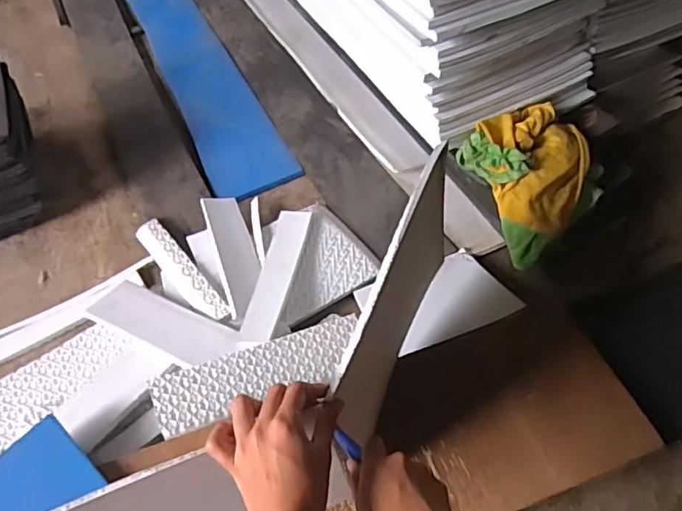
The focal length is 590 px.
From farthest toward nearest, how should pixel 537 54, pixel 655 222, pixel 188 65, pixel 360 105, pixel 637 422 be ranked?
pixel 188 65, pixel 360 105, pixel 655 222, pixel 537 54, pixel 637 422

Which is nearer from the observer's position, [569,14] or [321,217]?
[569,14]

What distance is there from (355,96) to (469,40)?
0.417 m

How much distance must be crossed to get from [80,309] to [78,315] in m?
0.012

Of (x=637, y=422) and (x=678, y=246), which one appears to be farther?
(x=678, y=246)

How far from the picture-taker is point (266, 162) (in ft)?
3.656

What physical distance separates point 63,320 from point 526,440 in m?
0.697

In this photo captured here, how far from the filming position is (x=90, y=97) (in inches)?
52.97

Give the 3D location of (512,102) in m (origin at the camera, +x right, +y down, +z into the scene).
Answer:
(0.278, -0.247, 0.933)

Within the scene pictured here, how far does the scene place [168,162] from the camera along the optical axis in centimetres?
114.9

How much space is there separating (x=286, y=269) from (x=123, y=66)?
2.590 ft

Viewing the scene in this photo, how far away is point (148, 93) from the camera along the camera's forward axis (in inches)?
51.11

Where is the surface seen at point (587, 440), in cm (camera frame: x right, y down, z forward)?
(28.4, 21.3, 65.1)

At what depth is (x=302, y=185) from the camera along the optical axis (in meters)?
1.081

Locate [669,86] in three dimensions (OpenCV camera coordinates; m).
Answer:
(0.652, -0.335, 1.117)

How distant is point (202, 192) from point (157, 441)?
19.65 inches

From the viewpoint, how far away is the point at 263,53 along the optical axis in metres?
1.365

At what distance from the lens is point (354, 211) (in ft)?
3.378

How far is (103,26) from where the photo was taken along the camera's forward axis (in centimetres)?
152.1

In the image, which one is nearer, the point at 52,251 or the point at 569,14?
the point at 569,14

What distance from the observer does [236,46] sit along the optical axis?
1394 millimetres

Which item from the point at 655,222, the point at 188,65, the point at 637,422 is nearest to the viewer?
the point at 637,422

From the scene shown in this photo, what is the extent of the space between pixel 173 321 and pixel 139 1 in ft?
3.599
